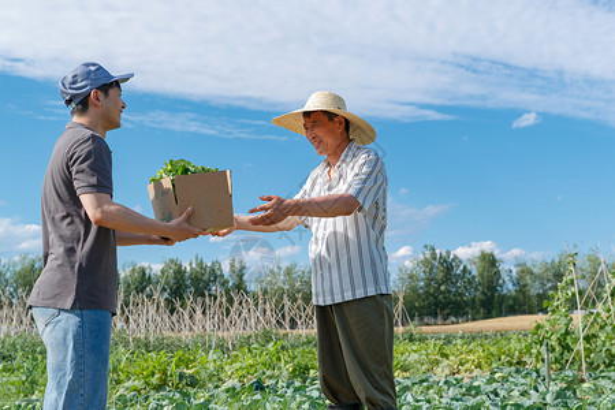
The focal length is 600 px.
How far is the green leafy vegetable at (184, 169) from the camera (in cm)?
278.9
